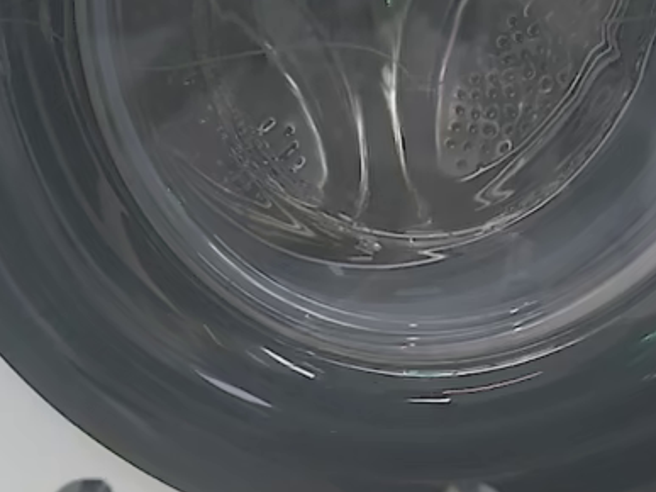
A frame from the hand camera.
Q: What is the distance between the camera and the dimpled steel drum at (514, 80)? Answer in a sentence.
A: From the viewpoint of this photo, the dimpled steel drum at (514, 80) is 419 millimetres away.
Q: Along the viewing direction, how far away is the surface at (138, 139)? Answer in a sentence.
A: The distance from the camera to the surface at (138, 139) is 406 millimetres.
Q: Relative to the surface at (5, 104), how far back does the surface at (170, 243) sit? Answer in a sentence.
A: Along the optical axis, the surface at (170, 243) is offset behind the surface at (5, 104) by 62 millimetres.
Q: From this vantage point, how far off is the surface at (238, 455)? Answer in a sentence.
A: Along the camera's viewing axis, the surface at (238, 455) is 407 millimetres out.
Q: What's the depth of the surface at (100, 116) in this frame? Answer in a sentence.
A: Looking through the camera, the surface at (100, 116) is about 391 millimetres away.
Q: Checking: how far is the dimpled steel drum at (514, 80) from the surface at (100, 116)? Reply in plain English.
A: Straight-line distance, the dimpled steel drum at (514, 80) to the surface at (100, 116): 197 millimetres.
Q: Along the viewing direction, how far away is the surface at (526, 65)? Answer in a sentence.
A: Along the camera's viewing axis, the surface at (526, 65) is 415 millimetres out.
